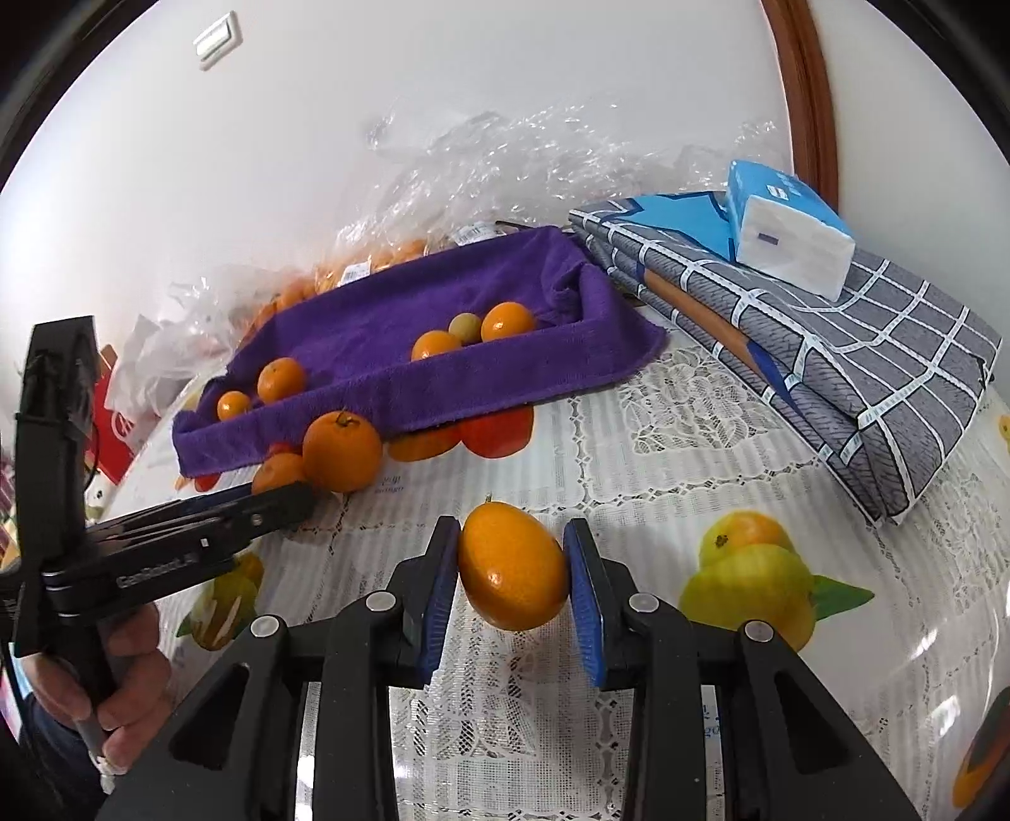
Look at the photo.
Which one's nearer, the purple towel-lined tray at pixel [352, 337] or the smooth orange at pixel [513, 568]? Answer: Pretty sure it's the smooth orange.
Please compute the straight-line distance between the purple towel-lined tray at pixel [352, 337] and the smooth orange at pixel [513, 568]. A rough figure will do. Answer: Estimated: 30 centimetres.
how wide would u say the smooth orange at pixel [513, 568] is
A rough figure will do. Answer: Around 3 centimetres, I'd say.
